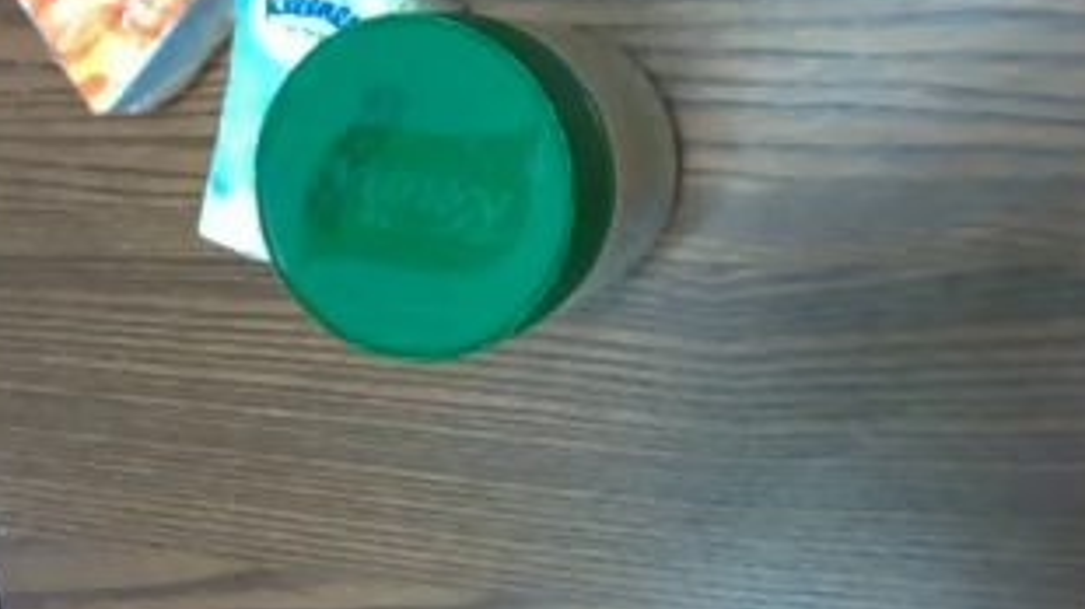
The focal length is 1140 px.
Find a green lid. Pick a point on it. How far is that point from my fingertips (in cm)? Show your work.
Where the fingertips would meet: at (558, 597), depth ≈ 9.5 cm
Green lid: at (435, 145), depth ≈ 20.8 cm
Ahead = object depth - fingertip depth = 20.8 - 9.5 = 11.3 cm
Right of the fingertips ≈ -2.3 cm
Down from the fingertips ≈ -4.1 cm
Straight-line distance = sqrt(ahead^2 + right^2 + down^2) = sqrt(11.3^2 + (-2.3)^2 + (-4.1)^2) = 12.2 cm
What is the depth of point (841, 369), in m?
0.270
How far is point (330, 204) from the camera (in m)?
0.216
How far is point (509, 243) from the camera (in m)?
0.205
